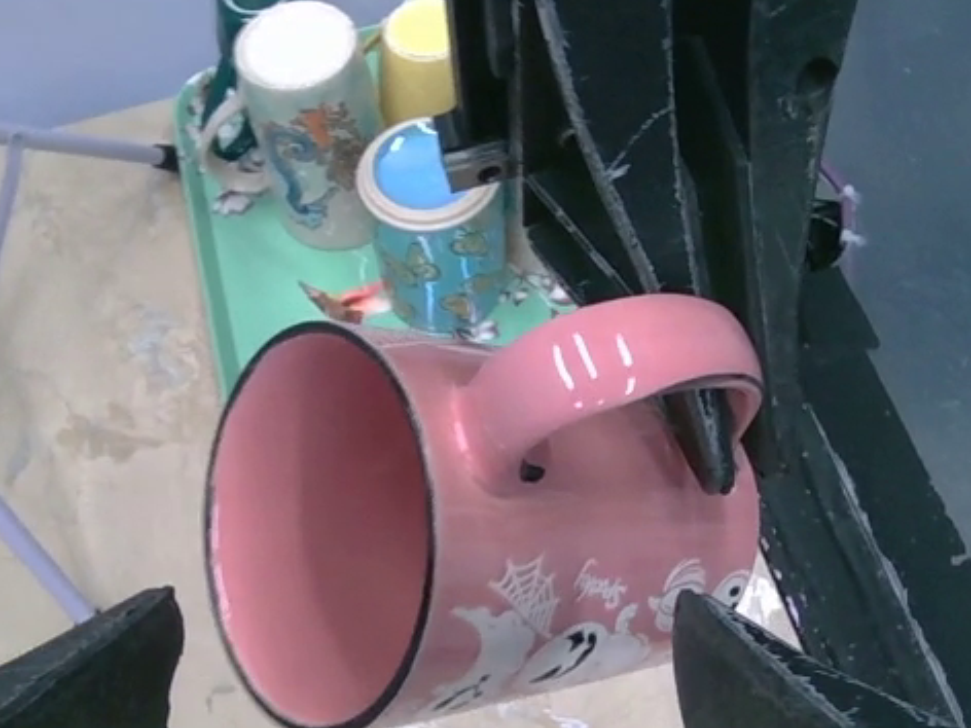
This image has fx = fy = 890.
Moving your eyes upward from the bottom of the picture, which do you hit first: the pink mug near (470, 529) or the handle near (638, 348)? Return JSON.

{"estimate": "the pink mug"}

If each object's y is its pixel distance from the top edge of the image, which is farther from zero, the pink mug near (470, 529) or the handle near (638, 348)? Return JSON.

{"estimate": "the pink mug"}

Going to the pink mug near (470, 529) after the handle near (638, 348), would the gripper head left or right? Return JSON.

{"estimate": "left"}

If a wiper moved leftward across the whole photo, which would it pass later, the handle near (638, 348) or the pink mug near (470, 529)? Return JSON.

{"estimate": "the pink mug"}

